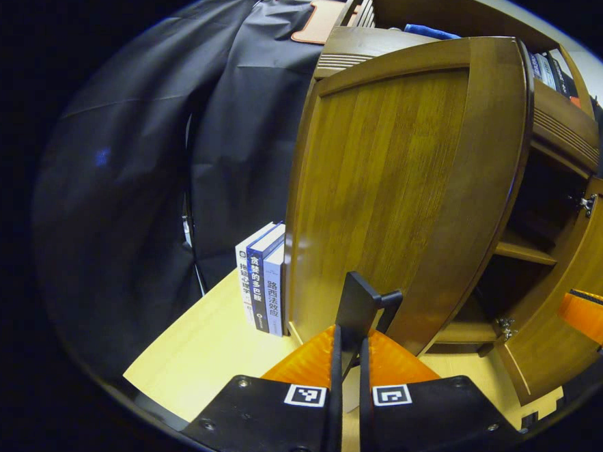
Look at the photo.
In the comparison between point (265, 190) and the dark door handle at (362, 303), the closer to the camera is the dark door handle at (362, 303).
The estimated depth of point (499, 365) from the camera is 0.269 m.
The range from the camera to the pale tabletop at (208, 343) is 0.418 m.
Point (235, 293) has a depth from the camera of 0.616 m.
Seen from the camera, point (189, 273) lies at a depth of 0.703 m.
